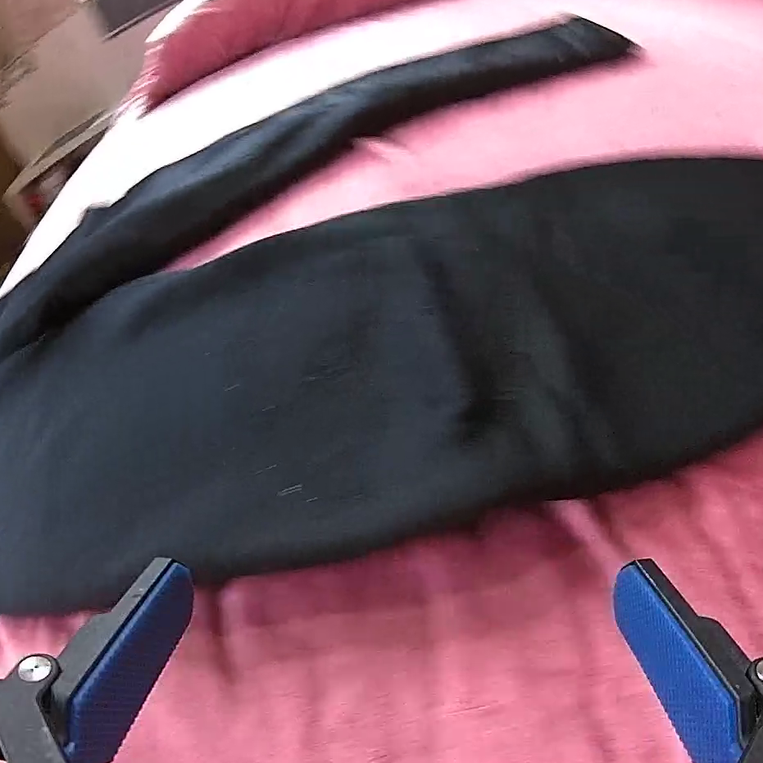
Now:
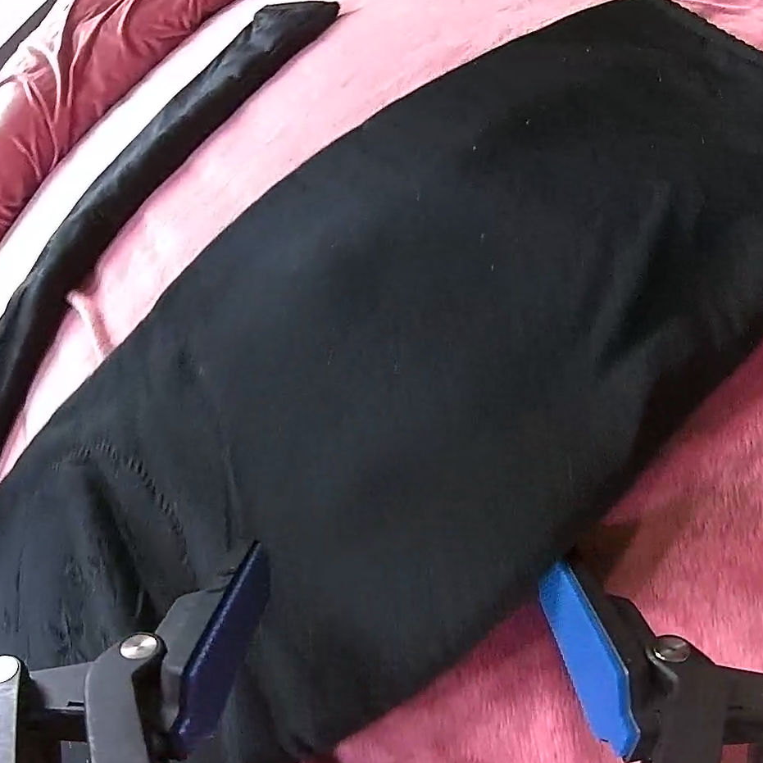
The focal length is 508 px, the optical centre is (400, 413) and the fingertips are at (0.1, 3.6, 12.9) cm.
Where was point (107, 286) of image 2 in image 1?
[414, 149]
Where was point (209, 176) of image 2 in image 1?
[528, 117]
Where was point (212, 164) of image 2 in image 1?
[530, 110]
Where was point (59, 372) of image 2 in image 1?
[341, 190]
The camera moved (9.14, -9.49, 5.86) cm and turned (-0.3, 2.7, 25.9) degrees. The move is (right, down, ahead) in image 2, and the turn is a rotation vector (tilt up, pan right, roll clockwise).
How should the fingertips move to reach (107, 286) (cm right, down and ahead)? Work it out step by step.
Same point in image 1: (414, 149)
Lens distortion: too large to triangulate
Depth by eye ≈ 27.1 cm
Right of the camera ≈ -18.2 cm
Down from the camera ≈ -7.9 cm
From the fingertips = (right, down, depth) - fingertips = (-18.2, -7.9, 27.1) - (0.1, 3.6, 12.9) = (-18.3, -11.5, 14.2) cm
If I closed now, would that point be between the fingertips? no
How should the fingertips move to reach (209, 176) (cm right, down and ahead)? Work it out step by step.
Same point in image 1: (528, 117)
Lens distortion: too large to triangulate
Depth by eye ≈ 26.6 cm
Right of the camera ≈ -11.5 cm
Down from the camera ≈ -14.2 cm
From the fingertips = (right, down, depth) - fingertips = (-11.5, -14.2, 26.6) - (0.1, 3.6, 12.9) = (-11.6, -17.8, 13.7) cm
If I closed now, would that point be between the fingertips? no
